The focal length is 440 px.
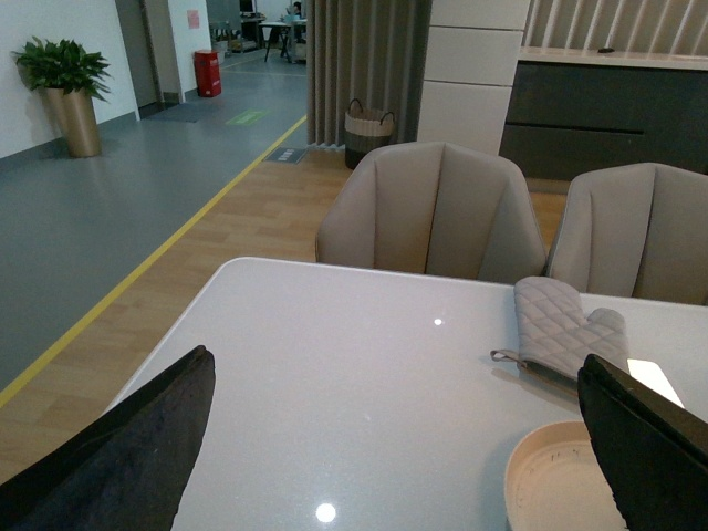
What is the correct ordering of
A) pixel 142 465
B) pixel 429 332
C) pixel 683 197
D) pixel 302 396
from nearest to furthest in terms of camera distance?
1. pixel 142 465
2. pixel 302 396
3. pixel 429 332
4. pixel 683 197

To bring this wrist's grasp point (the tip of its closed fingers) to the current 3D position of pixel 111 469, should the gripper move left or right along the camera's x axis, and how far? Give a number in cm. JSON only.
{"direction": "left", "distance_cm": 4.5}

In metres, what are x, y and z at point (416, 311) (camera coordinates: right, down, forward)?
(0.103, 0.065, 0.721)

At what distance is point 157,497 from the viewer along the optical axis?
7.7 centimetres

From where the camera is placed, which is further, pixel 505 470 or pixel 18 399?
pixel 18 399

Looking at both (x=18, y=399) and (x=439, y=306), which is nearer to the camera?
(x=439, y=306)

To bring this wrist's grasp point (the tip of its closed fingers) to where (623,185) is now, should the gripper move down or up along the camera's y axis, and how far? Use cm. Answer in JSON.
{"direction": "up", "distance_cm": 19.0}

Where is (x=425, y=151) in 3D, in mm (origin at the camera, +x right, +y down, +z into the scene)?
(138, -232, 847)

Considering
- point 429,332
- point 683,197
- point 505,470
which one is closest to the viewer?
point 505,470

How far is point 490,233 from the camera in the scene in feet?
2.921

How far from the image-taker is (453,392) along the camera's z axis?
56.2 cm

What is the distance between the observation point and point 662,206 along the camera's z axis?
840mm

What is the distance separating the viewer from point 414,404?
0.545 m

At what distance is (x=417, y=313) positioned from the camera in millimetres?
714

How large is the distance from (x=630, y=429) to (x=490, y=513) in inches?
15.84

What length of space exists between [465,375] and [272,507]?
0.293 m

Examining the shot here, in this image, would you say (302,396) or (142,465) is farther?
(302,396)

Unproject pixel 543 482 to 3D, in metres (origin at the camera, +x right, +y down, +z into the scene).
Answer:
(0.193, 0.214, 0.444)

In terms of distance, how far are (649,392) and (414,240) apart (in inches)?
32.30

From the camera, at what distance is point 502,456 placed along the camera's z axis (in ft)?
1.568

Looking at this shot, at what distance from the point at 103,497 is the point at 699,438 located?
3.68 inches

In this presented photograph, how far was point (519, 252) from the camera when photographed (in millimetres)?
860

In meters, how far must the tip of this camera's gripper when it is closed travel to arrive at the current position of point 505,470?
0.435

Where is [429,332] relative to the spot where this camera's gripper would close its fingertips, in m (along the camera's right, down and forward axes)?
(0.106, 0.070, 0.566)

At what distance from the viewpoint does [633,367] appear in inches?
23.94

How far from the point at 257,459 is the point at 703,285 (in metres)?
0.908

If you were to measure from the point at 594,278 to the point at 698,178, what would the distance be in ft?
0.827
